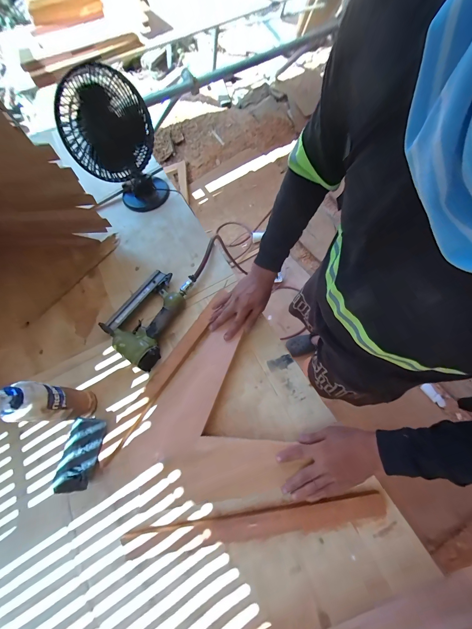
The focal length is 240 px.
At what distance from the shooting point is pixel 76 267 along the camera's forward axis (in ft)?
2.196

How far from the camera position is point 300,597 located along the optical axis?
41.2 centimetres

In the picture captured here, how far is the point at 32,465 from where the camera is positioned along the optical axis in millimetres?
499

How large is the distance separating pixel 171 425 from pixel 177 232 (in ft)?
1.706

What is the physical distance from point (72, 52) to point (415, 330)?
1.622 metres

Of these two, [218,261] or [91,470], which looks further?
[218,261]

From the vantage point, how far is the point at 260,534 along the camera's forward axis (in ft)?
1.414

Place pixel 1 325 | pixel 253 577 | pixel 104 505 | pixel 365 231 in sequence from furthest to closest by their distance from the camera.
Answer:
1. pixel 1 325
2. pixel 104 505
3. pixel 253 577
4. pixel 365 231

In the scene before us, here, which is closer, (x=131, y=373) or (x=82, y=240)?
(x=131, y=373)

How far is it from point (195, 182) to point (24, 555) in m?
2.169

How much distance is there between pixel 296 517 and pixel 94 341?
569 mm

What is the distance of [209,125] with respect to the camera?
222.9cm

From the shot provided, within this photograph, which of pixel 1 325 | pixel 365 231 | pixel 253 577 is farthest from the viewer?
pixel 1 325

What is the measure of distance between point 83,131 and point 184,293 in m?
0.405

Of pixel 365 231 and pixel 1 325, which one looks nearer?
pixel 365 231

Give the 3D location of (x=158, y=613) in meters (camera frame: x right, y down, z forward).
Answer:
(-0.131, 0.502, 0.409)

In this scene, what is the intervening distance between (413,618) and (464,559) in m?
1.103

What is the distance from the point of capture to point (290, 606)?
406 millimetres

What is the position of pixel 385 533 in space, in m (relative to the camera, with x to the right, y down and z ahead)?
(0.261, 0.382, 0.425)

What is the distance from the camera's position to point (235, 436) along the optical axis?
1.610 feet

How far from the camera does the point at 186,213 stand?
749mm

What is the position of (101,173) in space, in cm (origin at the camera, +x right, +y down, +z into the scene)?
(-32.6, -34.1, 59.0)

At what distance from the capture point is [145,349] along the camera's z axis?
20.88 inches
